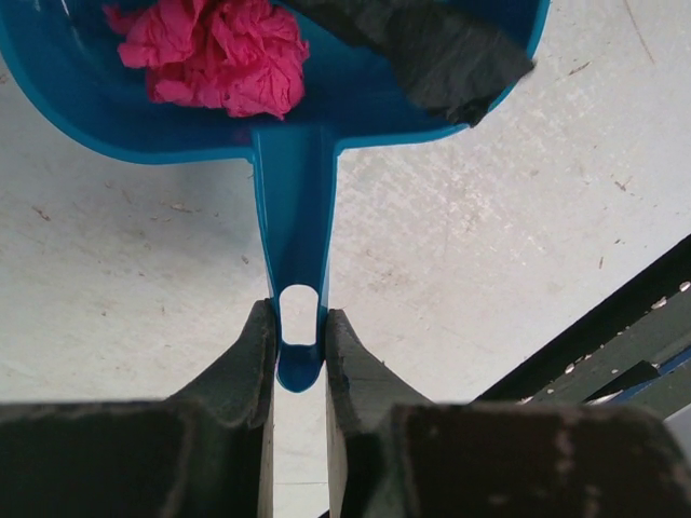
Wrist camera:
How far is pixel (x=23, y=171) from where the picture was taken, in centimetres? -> 12.0 cm, roughly.
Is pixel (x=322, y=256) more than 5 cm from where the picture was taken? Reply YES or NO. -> YES.
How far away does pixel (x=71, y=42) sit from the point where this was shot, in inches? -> Somewhere near 4.0 in.
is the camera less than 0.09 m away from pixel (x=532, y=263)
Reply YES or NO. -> NO.
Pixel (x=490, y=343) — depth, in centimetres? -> Estimated at 22.6 cm.
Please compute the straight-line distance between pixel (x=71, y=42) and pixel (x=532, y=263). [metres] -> About 0.178 m.
